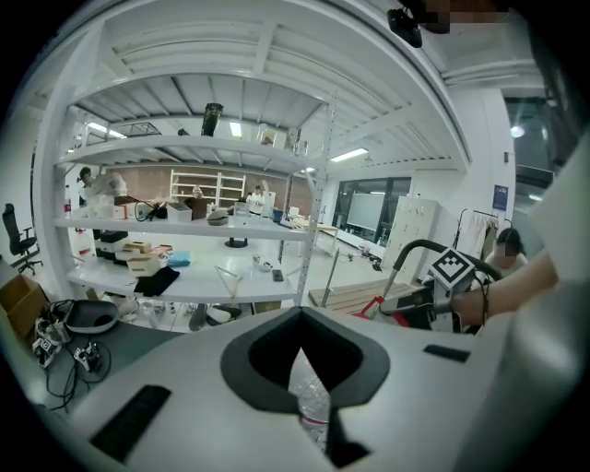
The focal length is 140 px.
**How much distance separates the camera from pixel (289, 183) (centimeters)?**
123.7 cm

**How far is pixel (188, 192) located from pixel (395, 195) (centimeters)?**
732.4 cm

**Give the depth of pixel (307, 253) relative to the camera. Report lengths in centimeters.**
86.3 cm

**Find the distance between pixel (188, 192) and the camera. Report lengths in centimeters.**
449.5 cm

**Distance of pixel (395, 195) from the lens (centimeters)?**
359.8 cm

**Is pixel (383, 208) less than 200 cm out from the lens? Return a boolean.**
false

